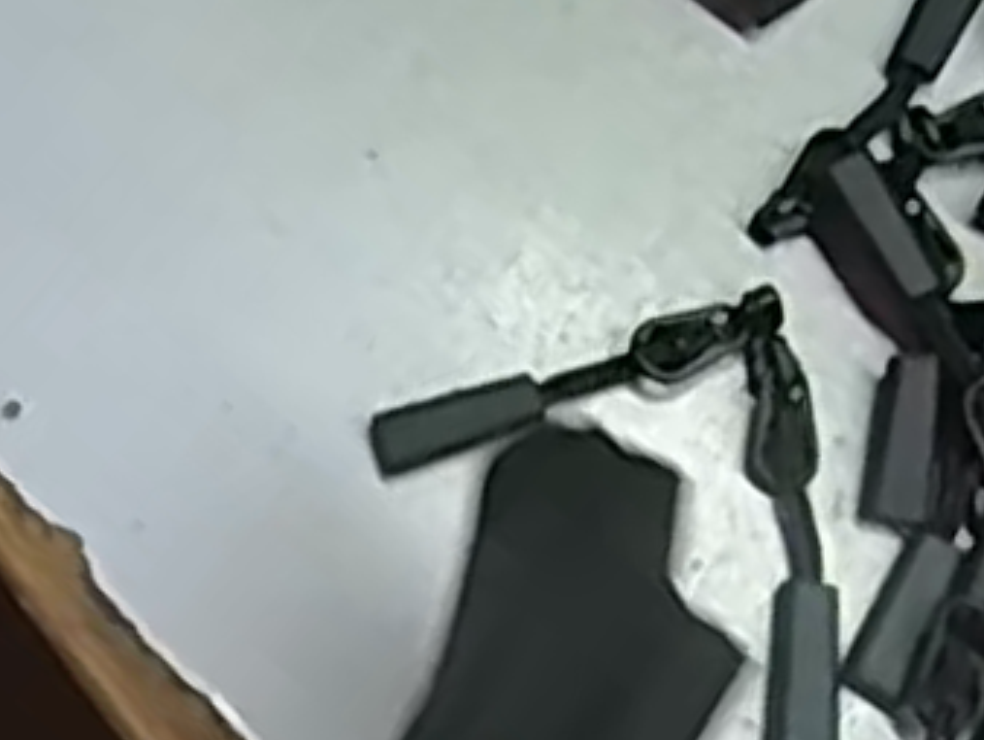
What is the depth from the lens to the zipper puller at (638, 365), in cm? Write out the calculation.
Edges: (369, 449), (782, 313)
Actual span across the line of sight ≈ 6.2 cm
Apparent span = √((782 − 369)² + (449 − 313)²) = 435 px
Focal length ≈ 1870 px
Distance from the camera = focal length × actual span / apparent span = 1870 × 6.2 / 435 = 26.7 cm
